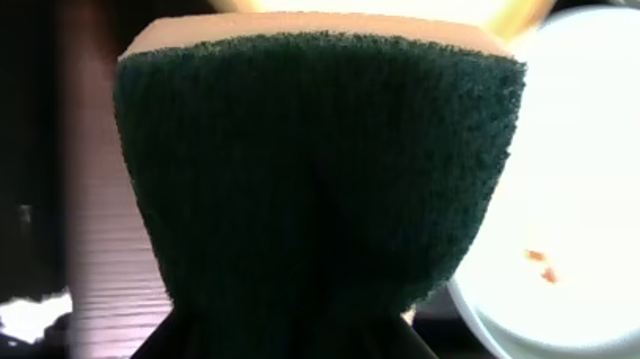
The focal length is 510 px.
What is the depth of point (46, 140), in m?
0.188
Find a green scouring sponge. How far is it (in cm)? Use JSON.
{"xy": [317, 124], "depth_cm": 7.2}
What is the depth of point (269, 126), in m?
0.072
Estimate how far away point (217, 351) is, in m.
0.083
